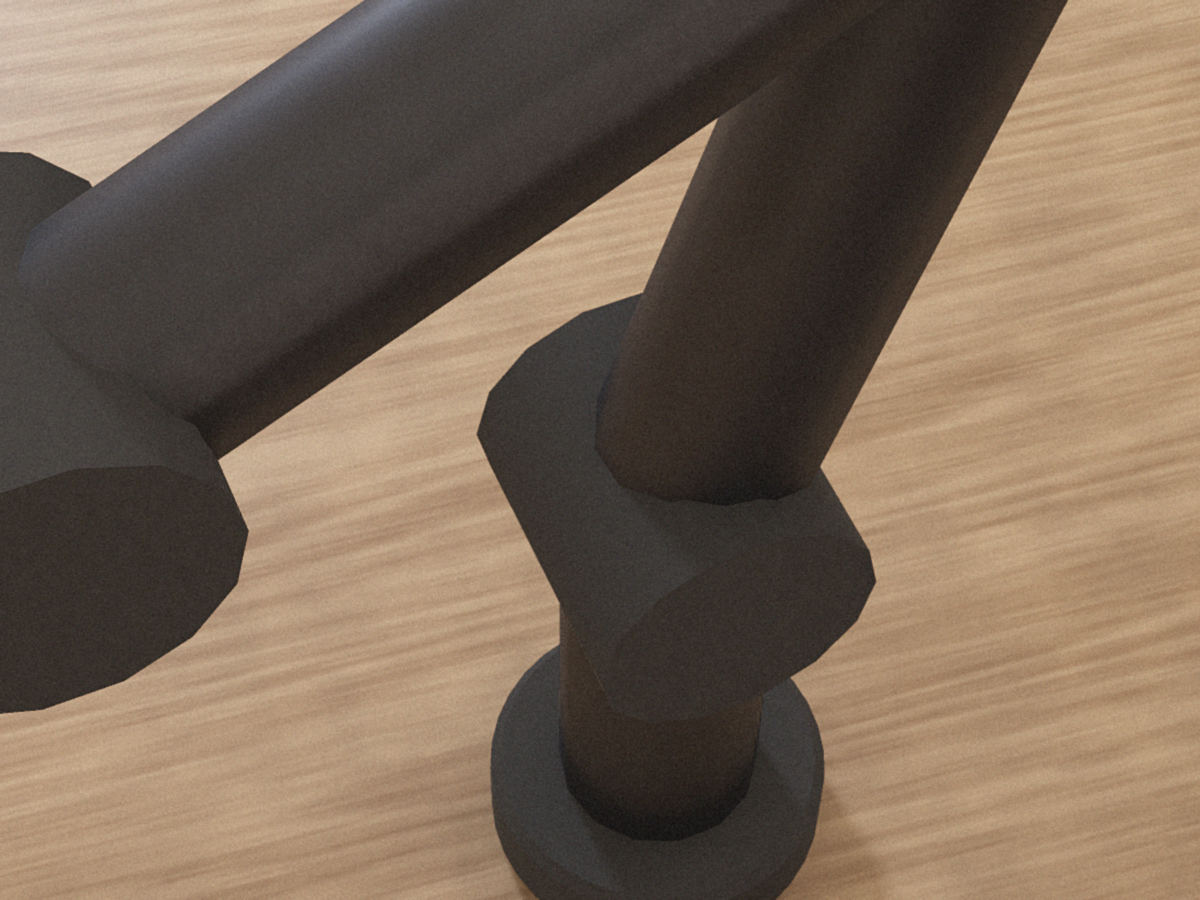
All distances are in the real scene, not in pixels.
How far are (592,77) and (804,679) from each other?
480mm

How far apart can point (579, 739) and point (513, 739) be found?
59mm

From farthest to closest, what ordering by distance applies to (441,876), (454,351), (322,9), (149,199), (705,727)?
(322,9), (454,351), (441,876), (705,727), (149,199)

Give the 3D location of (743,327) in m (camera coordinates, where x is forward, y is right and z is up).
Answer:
(0.784, 0.041, 0.035)

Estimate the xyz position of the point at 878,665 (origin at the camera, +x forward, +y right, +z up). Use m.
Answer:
(1.086, 0.109, -0.084)

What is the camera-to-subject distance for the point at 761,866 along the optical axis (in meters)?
0.997

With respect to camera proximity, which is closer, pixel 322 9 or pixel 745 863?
pixel 745 863

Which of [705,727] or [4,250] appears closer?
[4,250]

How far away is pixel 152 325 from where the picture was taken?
64.1cm

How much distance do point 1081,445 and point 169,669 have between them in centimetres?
38.3

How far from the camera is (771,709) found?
3.390 feet

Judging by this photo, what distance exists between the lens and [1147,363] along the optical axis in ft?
3.848

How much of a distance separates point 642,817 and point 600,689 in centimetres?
8.0

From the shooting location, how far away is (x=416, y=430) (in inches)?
45.20

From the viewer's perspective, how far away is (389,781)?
1053mm

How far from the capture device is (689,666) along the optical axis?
866 millimetres

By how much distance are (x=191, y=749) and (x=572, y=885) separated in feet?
0.544

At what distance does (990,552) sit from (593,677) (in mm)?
251

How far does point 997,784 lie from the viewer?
1.056m

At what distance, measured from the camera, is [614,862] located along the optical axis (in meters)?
0.996

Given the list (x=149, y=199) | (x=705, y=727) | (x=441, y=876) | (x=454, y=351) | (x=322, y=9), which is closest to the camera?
(x=149, y=199)

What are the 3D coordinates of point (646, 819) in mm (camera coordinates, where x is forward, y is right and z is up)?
(988, 17, -131)

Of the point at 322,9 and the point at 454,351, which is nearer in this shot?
the point at 454,351
